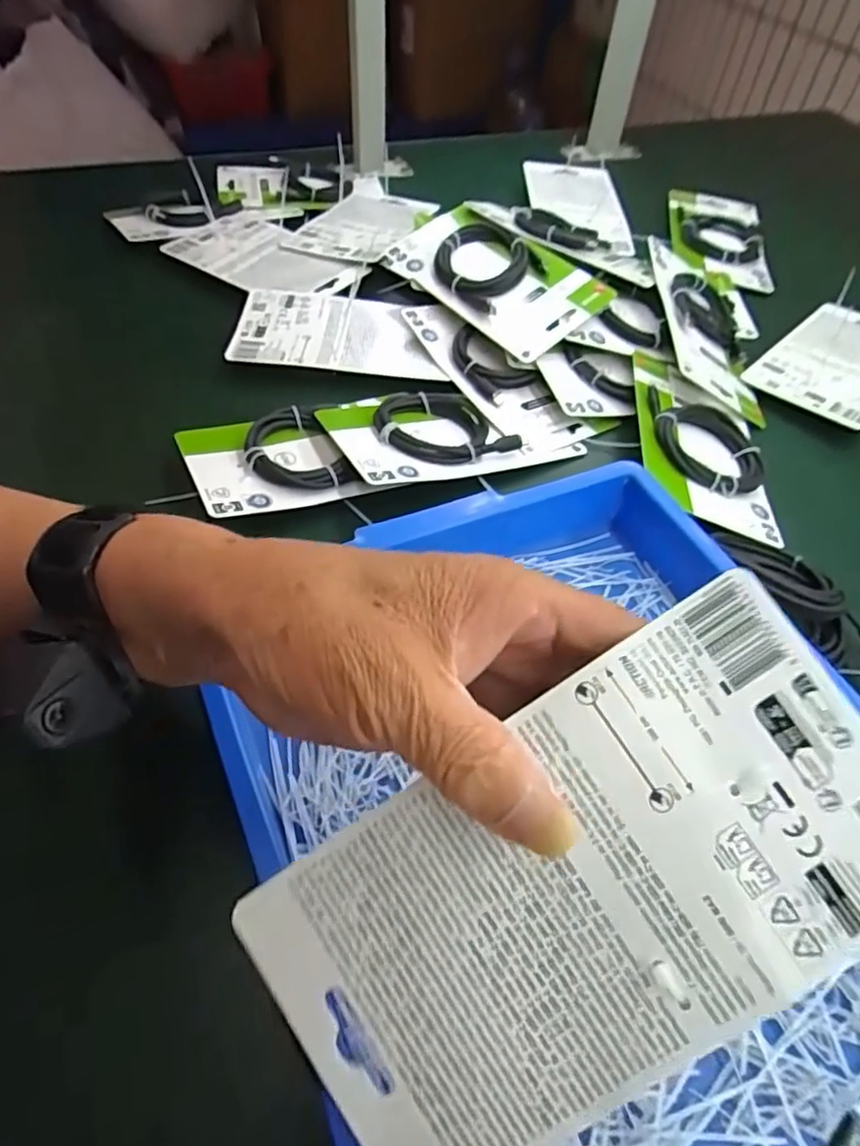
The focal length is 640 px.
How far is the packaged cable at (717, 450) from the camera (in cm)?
45.6
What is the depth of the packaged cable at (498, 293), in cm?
53.5
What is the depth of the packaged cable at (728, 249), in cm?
67.6
